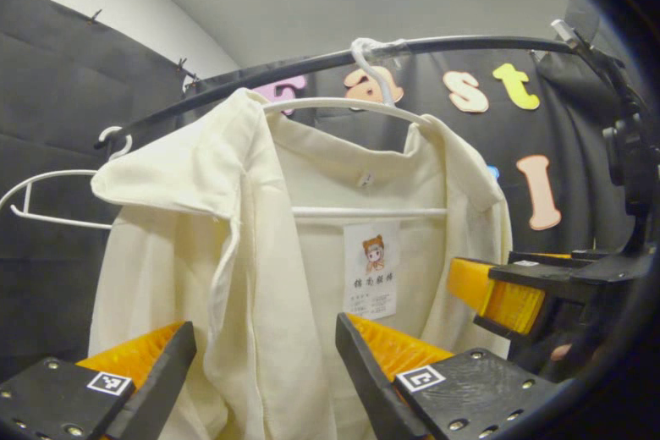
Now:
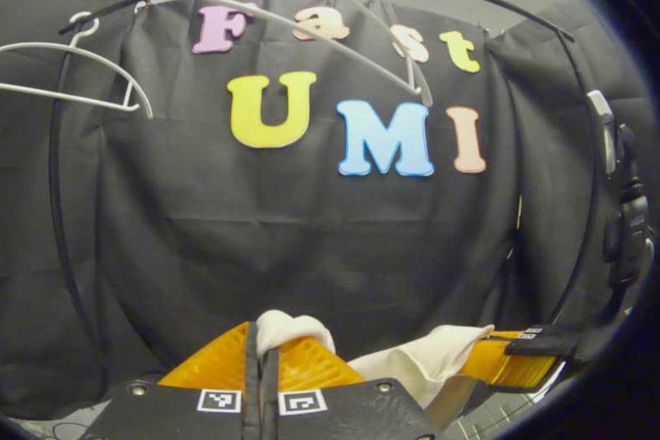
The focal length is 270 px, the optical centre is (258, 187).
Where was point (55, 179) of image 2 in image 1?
hidden
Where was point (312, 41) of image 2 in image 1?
[366, 112]
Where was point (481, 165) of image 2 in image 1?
[556, 217]
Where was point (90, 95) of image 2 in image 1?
hidden
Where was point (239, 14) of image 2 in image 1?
[286, 88]
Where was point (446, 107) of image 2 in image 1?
[515, 160]
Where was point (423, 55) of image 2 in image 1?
[482, 103]
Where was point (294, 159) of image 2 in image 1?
hidden
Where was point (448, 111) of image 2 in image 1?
[519, 164]
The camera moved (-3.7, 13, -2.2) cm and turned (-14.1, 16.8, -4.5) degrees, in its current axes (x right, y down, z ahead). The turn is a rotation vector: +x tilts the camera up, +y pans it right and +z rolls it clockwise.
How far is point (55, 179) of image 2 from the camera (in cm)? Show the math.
Same point in image 1: hidden, so can't triangulate
Depth: about 37.0 cm
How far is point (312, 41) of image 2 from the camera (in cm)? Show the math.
Same point in image 1: (366, 112)
Lens distortion: too large to triangulate
Depth: about 93.4 cm
